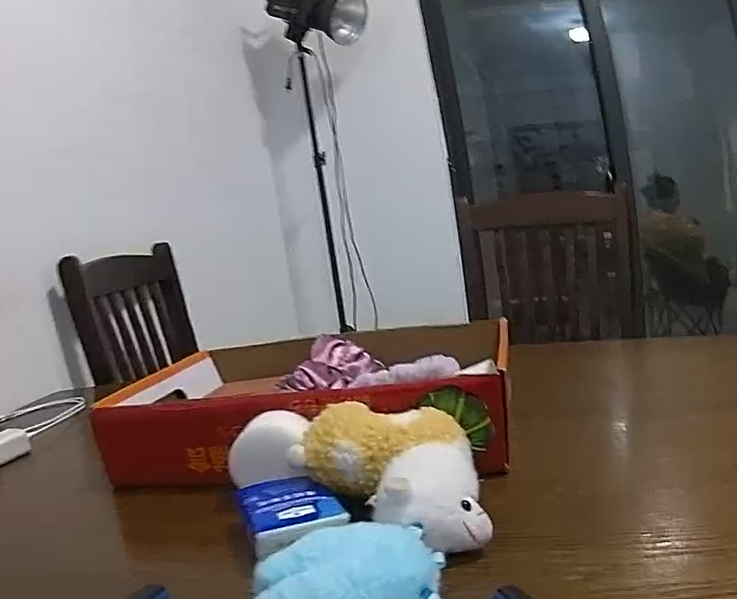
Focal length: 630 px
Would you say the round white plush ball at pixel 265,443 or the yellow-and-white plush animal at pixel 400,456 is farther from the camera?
The round white plush ball is farther.

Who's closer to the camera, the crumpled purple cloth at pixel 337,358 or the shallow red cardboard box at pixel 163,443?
Closer: the shallow red cardboard box

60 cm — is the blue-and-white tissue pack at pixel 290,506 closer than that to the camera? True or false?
True

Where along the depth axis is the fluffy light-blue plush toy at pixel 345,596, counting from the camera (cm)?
23.2 cm or so.

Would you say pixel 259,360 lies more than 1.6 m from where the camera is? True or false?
False

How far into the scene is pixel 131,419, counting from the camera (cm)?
45.4 cm.

